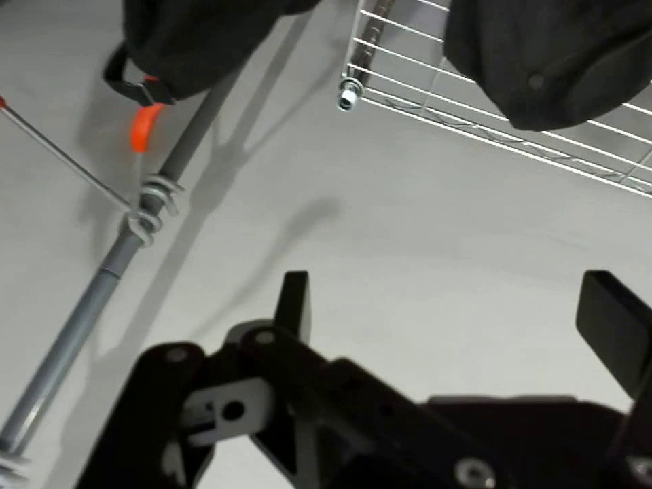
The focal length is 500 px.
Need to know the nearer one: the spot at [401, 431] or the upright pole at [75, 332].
spot at [401, 431]
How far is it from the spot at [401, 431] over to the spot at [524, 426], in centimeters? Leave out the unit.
2.6
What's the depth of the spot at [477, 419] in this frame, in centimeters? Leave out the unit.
9.2
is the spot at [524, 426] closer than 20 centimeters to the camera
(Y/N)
Y
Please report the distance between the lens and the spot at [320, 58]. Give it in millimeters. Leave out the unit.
1133
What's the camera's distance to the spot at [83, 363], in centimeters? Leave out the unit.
70.1
